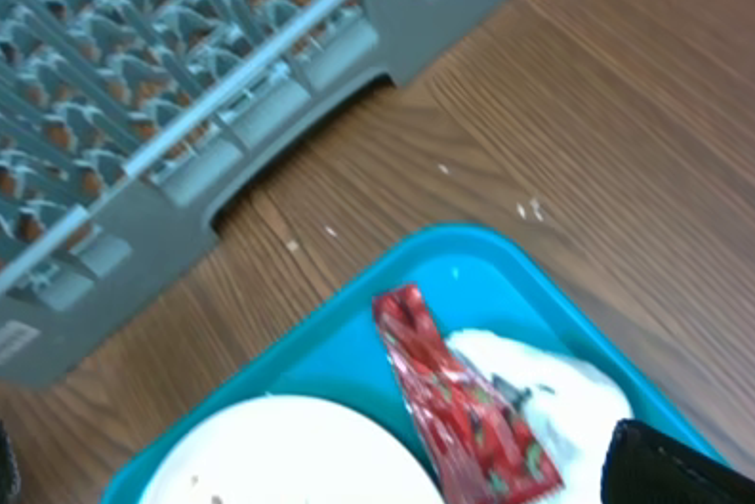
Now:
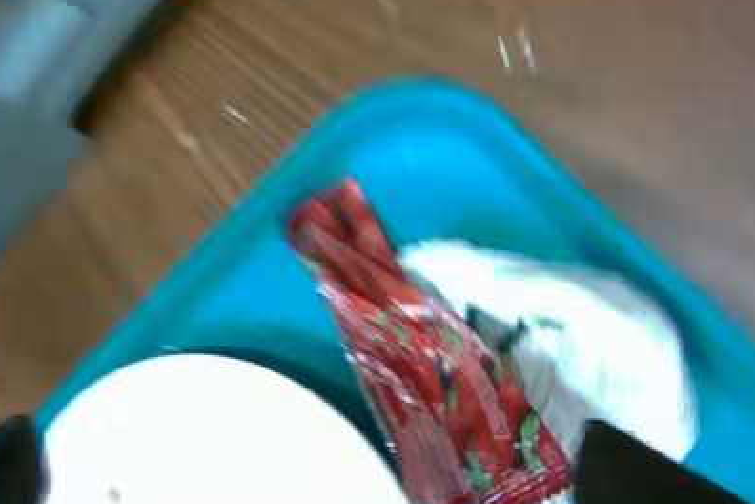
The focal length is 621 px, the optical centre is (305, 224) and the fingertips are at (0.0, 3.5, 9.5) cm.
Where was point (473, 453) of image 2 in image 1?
[494, 472]
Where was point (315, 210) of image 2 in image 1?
[387, 304]
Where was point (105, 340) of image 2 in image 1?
[222, 385]
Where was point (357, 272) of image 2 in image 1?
[416, 347]
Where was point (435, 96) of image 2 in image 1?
[475, 234]
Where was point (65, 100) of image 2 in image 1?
[215, 209]
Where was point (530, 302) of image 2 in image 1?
[535, 375]
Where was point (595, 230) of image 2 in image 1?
[578, 332]
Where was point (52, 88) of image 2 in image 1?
[212, 201]
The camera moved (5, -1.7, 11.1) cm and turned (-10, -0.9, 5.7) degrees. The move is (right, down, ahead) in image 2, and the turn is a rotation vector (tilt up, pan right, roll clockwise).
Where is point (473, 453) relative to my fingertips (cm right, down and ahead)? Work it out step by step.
Same point in image 1: (494, 472)
Lens distortion: small
Without the rotation = (494, 472) rotated by (10, 0.9, -5.7) degrees = (513, 335)
Disparity in y = 335 - 453 = -118 px
Pixels from centre = 335 - 224 = 111 px
Depth = (focal length * move down - pixels from centre * move ahead) / disparity = (621 * (-1.7) - 111 * 11.1) / (-118) = (-1055.7 - 1232.1) / (-118) = -2287.8 / (-118) = 19.4 cm
Right of the camera = (x - centre x) * depth / focal length = (473 - 305) * 19.4 / 621 = 5.2 cm
Down from the camera = (y - centre y) * depth / focal length = (453 - 224) * 19.4 / 621 = 7.2 cm
From the fingertips = (right, down, depth) - fingertips = (5.2, 7.2, 19.4) - (0.0, 3.5, 9.5) = (5.2, 3.7, 9.9) cm
Between the fingers? no
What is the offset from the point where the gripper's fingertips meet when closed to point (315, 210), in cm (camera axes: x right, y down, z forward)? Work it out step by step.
Same point in image 1: (387, 304)
Lens distortion: small
Without the rotation = (387, 304) rotated by (10, 0.9, -5.7) degrees = (399, 186)
Disparity in x = 399 - 315 = 84 px
Pixels from centre = 399 - 305 = 94 px
Depth = (focal length * move right - pixels from centre * move ahead) / disparity = (621 * 5 - 94 * 11.1) / 84 = (3105 - 1043.4) / 84 = 2061.6 / 84 = 24.5 cm
Right of the camera = (x - centre x) * depth / focal length = (315 - 305) * 24.5 / 621 = 0.4 cm
Down from the camera = (y - centre y) * depth / focal length = (210 - 224) * 24.5 / 621 = -0.6 cm
From the fingertips = (right, down, depth) - fingertips = (0.4, -0.6, 24.5) - (0.0, 3.5, 9.5) = (0.4, -4.1, 15.0) cm
Between the fingers? no
